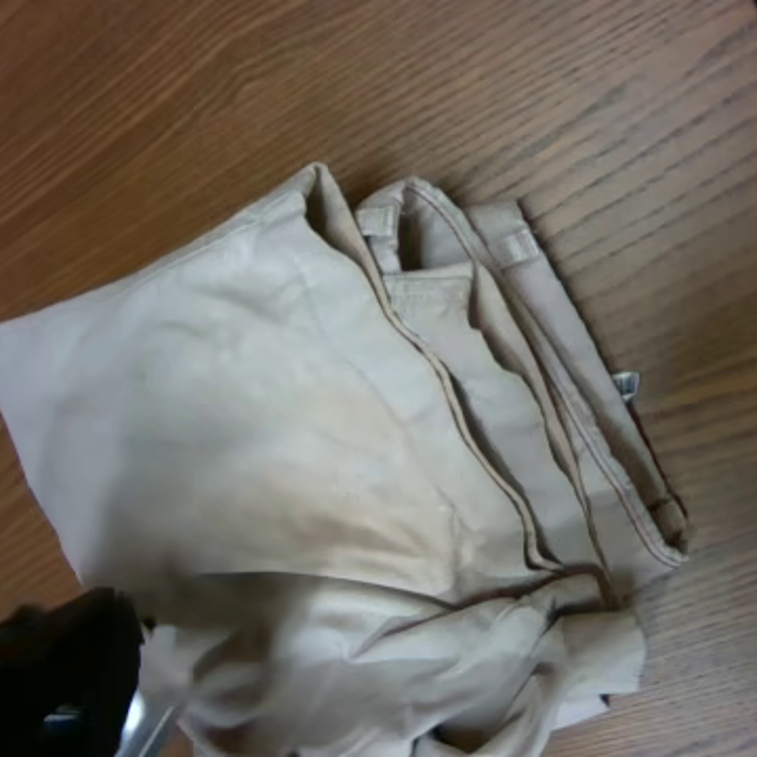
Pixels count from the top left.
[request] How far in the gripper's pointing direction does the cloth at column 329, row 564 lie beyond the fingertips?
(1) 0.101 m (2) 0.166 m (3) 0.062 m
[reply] 2
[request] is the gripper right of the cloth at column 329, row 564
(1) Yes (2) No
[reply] 1
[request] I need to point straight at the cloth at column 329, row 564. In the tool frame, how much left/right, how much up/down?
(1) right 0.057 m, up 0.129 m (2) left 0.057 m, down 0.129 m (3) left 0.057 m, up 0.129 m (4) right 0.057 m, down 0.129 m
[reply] 2
